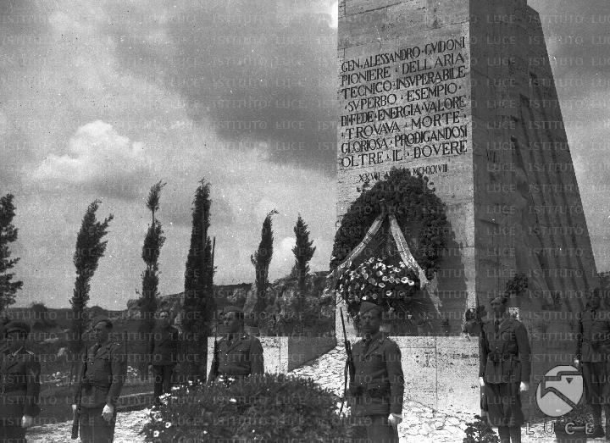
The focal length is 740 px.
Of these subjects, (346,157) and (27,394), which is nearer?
(27,394)

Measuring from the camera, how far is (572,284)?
71.9 feet

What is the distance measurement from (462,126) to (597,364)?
8.42m

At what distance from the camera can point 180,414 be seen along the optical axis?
597 cm

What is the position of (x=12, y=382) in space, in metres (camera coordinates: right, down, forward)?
(-3.29, 1.81, 8.35)

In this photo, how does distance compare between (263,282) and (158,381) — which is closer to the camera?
(158,381)

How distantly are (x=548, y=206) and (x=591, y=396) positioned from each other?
11.6 metres

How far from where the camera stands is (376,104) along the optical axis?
64.1ft

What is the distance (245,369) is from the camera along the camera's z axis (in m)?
8.57

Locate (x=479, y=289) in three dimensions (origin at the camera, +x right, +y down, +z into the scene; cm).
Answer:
(408, 159, 1741)

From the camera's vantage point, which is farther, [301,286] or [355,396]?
[301,286]

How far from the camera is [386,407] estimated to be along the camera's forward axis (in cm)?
728

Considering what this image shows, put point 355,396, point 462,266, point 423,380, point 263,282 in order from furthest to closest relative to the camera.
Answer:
point 263,282 > point 462,266 > point 423,380 > point 355,396

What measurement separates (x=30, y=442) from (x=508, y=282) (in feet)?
35.2

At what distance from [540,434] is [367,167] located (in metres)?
9.51

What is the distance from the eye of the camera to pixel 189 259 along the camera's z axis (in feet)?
97.9

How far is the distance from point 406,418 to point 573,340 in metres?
4.55

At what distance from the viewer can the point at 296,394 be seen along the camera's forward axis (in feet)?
20.5

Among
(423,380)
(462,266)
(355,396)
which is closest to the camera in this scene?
(355,396)

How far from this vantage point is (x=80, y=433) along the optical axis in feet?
27.7

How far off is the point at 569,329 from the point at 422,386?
423 cm

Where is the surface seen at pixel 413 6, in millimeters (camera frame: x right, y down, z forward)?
(2842, -5618, 19375)

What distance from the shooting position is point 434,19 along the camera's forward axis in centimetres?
1897
